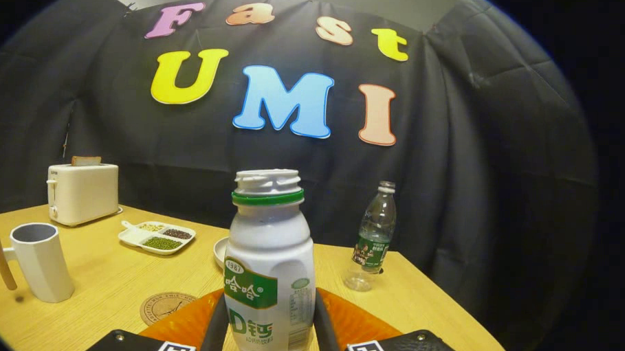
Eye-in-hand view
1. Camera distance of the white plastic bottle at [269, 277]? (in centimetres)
The white plastic bottle at [269, 277] sits about 9.0 cm away.
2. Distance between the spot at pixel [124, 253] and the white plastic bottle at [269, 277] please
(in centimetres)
I get 44.7 cm.
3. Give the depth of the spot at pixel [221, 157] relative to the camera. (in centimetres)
79.3 cm or so.
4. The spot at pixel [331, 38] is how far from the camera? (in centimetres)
Somewhere near 89.1 cm.
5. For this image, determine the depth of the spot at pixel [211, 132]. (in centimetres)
Looks like 78.9 cm.
